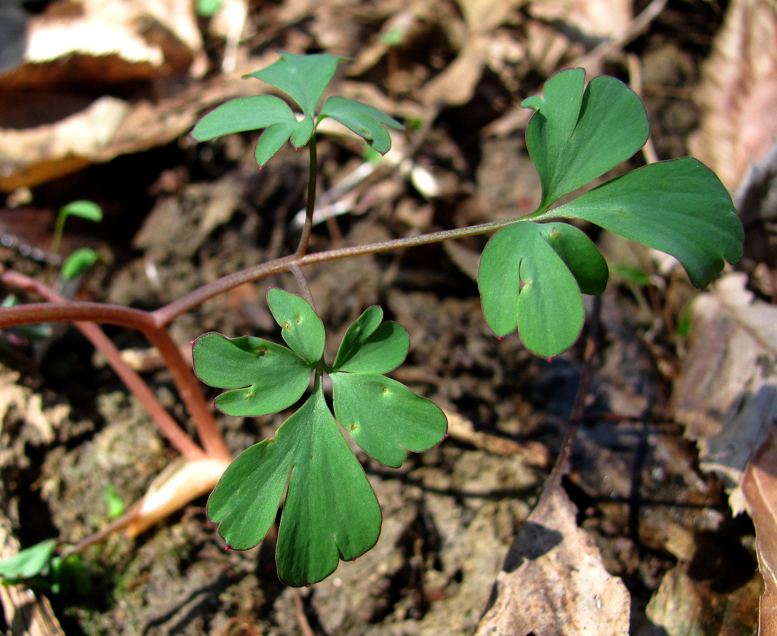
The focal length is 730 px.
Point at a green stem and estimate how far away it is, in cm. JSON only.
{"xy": [310, 199], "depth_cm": 11.0}
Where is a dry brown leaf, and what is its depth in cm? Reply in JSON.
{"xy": [556, 580], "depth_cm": 11.4}
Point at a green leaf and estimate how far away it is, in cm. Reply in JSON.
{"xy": [310, 496], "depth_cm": 9.7}
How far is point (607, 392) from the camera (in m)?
0.149
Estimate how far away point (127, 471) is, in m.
0.139
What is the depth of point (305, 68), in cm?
12.0
